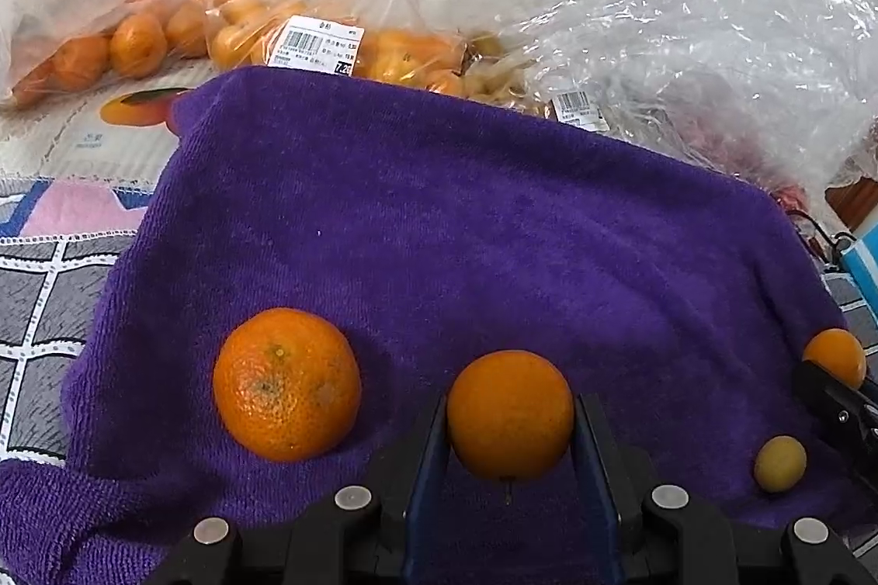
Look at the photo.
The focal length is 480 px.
gripper aperture needed for the small orange located at (x=509, y=399)? Answer in inches. Return JSON.
Answer: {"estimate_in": 1.2}
For the log: distance between the small orange located at (x=509, y=399) and the purple towel located at (x=439, y=228)? Answer in inches. Return JSON.
Answer: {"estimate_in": 4.5}
Between the small orange located at (x=509, y=399) and the small yellow fruit, which is at greater depth? Return JSON.
Answer: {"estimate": "small yellow fruit"}
What's the camera's distance to the bigger orange located at (x=287, y=383)? Answer in inches. Return JSON.
Answer: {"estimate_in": 4.2}
